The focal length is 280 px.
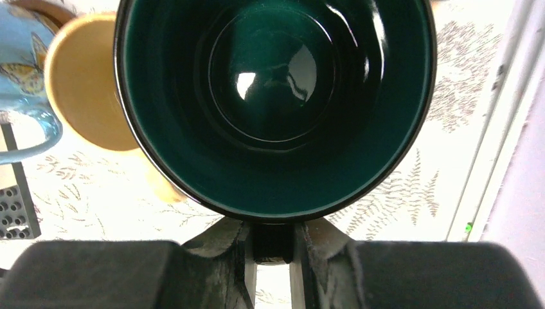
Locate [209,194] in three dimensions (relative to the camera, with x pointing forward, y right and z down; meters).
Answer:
(0.101, -0.024, 0.013)

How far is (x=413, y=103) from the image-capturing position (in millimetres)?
98

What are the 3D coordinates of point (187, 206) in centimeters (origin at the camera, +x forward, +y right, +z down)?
(28.5, -9.0, 5.1)

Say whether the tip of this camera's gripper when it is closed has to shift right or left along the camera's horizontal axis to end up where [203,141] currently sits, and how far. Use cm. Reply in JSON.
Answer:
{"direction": "left", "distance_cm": 3.2}

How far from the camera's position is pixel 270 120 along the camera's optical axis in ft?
0.510

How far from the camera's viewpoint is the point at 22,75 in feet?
0.674

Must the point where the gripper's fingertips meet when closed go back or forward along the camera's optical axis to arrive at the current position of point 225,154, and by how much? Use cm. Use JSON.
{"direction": "back", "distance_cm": 1.9}

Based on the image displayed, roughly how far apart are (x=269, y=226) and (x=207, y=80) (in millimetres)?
81

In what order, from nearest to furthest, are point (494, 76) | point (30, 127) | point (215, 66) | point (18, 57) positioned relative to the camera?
point (215, 66) → point (18, 57) → point (494, 76) → point (30, 127)

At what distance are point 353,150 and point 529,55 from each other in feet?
0.789

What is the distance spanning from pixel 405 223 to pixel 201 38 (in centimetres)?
23.8

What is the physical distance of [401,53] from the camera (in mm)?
104

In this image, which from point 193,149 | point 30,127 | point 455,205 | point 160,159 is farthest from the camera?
point 30,127

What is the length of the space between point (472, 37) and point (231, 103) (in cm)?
20.9

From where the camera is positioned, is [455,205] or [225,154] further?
[455,205]

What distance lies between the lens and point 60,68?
0.564 feet

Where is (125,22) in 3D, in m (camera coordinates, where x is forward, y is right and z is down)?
(0.091, -0.050, -0.045)

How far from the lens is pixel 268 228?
0.115 meters

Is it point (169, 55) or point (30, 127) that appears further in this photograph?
point (30, 127)

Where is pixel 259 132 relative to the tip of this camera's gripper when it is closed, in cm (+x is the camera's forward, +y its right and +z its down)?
(0.6, -0.8, -3.2)

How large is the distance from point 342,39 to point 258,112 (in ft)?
0.185

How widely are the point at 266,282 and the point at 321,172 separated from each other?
21.7 cm

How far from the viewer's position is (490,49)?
22.3cm

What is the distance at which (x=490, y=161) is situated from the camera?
0.276 meters

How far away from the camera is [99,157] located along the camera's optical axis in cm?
28.5

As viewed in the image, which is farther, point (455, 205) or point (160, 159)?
point (455, 205)

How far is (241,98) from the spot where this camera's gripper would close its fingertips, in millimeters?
54
